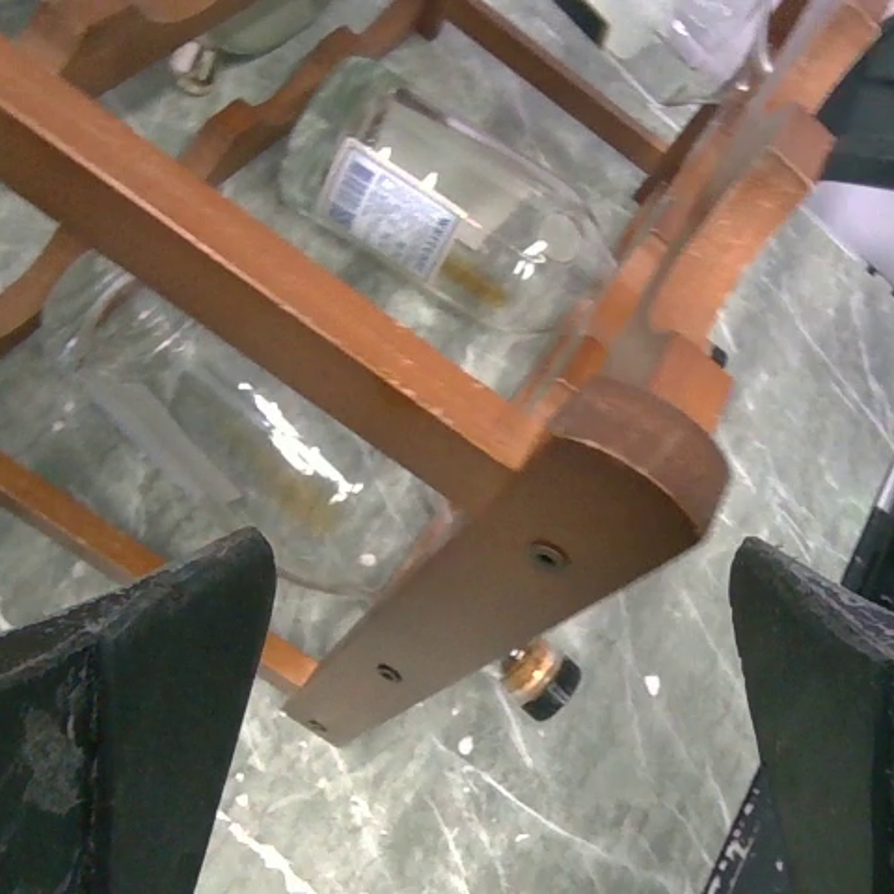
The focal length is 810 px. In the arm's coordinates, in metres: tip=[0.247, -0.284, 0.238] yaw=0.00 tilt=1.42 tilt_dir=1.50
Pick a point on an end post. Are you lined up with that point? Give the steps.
End post: at (546, 541)
Where the gripper would land, going straight down: (499, 546)
Offset right in the picture ~ 0.006 m
Offset up in the picture ~ 0.000 m
Picture right, in the arm's axes = (cos(yaw), sin(yaw)) = (cos(0.00), sin(0.00)) = (1.000, 0.000)
Picture up, in the arm's axes = (-sin(yaw), cos(yaw)) = (0.000, 1.000)
Move = offset right * picture right + offset up * picture up = 0.006 * (1.000, 0.000) + 0.000 * (0.000, 1.000) = (0.006, 0.000) m
New position = tip + move = (0.247, -0.284) + (0.006, 0.000) = (0.253, -0.284) m
Length of the move = sqrt(0.006**2 + 0.000**2) = 0.006 m
Lined up (within 0.02 m)? 0.006 < 0.02, so yes
